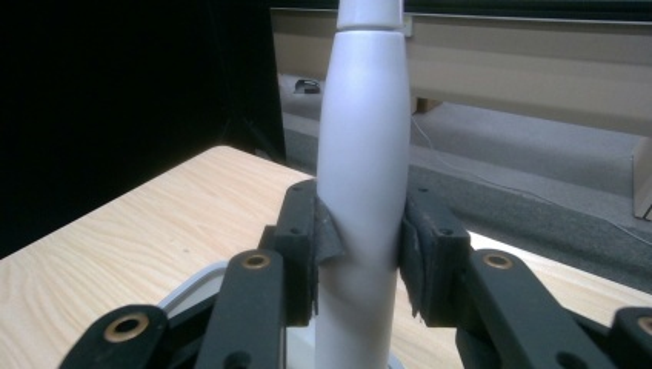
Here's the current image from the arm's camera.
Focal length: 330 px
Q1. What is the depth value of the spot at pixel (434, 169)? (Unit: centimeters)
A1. 166.2 centimeters

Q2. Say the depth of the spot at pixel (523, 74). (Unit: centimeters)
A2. 128.2 centimeters

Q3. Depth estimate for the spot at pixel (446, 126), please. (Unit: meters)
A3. 2.019 meters

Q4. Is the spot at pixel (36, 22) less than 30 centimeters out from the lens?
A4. no

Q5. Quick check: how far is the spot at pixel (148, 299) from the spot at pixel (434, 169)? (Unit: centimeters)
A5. 152.0 centimeters

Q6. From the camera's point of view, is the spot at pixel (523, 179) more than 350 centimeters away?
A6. no

